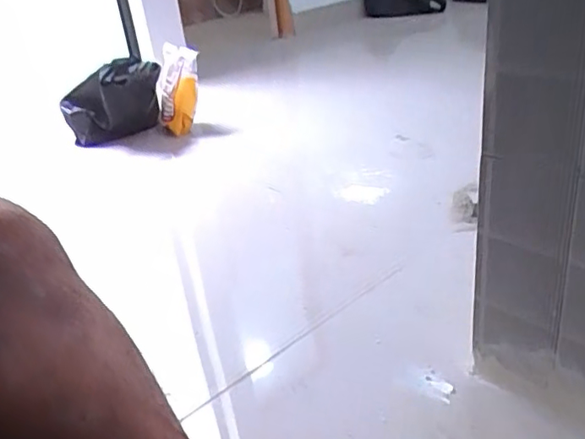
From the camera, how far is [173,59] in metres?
1.616

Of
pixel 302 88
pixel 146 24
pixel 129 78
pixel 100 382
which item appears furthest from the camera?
pixel 302 88

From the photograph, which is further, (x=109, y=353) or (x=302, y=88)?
(x=302, y=88)

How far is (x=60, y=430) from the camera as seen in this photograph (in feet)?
1.335

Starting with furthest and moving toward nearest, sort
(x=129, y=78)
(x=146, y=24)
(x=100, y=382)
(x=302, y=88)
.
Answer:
(x=302, y=88), (x=146, y=24), (x=129, y=78), (x=100, y=382)

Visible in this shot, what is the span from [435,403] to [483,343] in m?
0.088

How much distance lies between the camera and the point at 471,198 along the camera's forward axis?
43.20 inches

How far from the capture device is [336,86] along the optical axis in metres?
2.712

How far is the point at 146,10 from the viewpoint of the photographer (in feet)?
6.374

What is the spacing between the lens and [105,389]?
0.428m

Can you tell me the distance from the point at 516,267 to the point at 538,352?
0.096 metres

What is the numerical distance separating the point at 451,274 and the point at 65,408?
63.5cm

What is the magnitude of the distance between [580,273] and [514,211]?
0.275 feet

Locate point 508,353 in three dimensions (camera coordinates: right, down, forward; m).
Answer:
(0.238, 0.148, 0.648)

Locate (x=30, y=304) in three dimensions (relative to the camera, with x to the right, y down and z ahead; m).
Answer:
(-0.201, 0.065, 0.452)

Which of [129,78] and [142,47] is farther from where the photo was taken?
[142,47]

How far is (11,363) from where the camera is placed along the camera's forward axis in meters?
0.422

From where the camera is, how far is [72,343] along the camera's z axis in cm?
44.6

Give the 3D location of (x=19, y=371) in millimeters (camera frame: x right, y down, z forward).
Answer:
(-196, 109, 421)

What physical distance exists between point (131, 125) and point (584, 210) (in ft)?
4.135

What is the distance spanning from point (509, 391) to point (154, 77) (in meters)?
1.268

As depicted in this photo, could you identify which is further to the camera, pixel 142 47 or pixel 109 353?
pixel 142 47

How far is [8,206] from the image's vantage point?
490 millimetres
